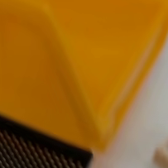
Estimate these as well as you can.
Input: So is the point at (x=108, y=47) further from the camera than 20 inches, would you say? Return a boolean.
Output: false
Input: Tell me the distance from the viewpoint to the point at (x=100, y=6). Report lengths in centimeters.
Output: about 35.7 centimeters
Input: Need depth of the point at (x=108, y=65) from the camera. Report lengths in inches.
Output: about 14.4 inches
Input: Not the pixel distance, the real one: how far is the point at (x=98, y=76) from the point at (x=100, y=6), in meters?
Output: about 0.049 meters
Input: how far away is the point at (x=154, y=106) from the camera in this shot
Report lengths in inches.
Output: about 13.7 inches
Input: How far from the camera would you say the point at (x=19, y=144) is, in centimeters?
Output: about 18.7 centimeters
